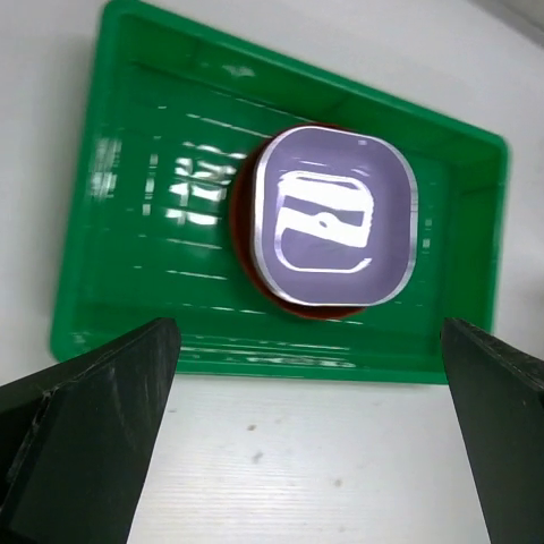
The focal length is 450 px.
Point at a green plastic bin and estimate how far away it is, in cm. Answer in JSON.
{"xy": [187, 96], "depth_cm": 36.1}
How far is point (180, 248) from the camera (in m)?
0.360
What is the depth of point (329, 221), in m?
0.383
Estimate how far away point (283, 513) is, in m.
0.402
